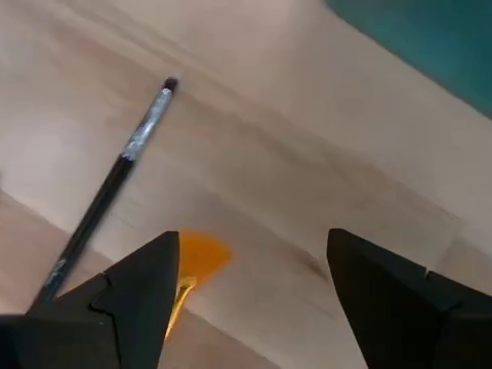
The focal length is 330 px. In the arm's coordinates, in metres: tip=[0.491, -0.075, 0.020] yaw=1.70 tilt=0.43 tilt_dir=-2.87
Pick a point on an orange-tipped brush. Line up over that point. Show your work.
Orange-tipped brush: at (206, 255)
Spot straight below the gripper: (258, 235)
Error right in the image ≈ -0.020 m
Error up in the image ≈ -0.007 m
Image right, in the arm's axes = (cos(yaw), sin(yaw)) = (cos(1.70), sin(1.70)) = (-0.129, 0.992)
Image up, in the arm's axes = (-sin(yaw), cos(yaw)) = (-0.992, -0.129)
Move = error right · image right + error up · image up = -0.020 · (-0.129, 0.992) + (-0.007) · (-0.992, -0.129) = (0.010, -0.019) m
Goal = tip + move = (0.491, -0.075) + (0.010, -0.019) = (0.501, -0.094) m
Distance to move = √(0.010² + (-0.019)²) = 0.021 m
Lined up to begin with (within 0.02 m)? 0.021 ≥ 0.02, so no
